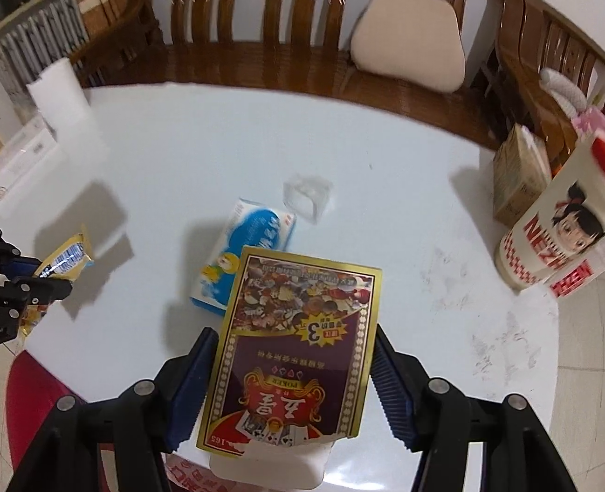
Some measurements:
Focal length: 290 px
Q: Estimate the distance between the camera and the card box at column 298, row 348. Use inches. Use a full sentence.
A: The distance from the camera to the card box at column 298, row 348 comes out to 3.9 inches.
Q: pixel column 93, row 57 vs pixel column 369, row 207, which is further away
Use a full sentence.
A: Checking pixel column 93, row 57 against pixel column 369, row 207, the farther from the camera turns out to be pixel column 93, row 57.
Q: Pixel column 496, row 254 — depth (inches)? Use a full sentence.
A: Relative to the camera, pixel column 496, row 254 sits at a depth of 11.0 inches.
